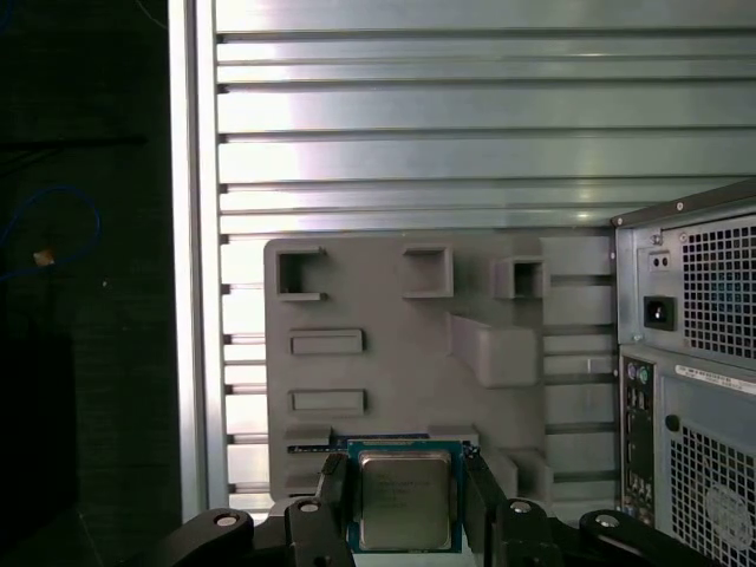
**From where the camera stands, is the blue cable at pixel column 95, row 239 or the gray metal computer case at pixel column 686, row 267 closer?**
Comparing how far the blue cable at pixel column 95, row 239 and the gray metal computer case at pixel column 686, row 267 are from the camera, the nearer is the gray metal computer case.

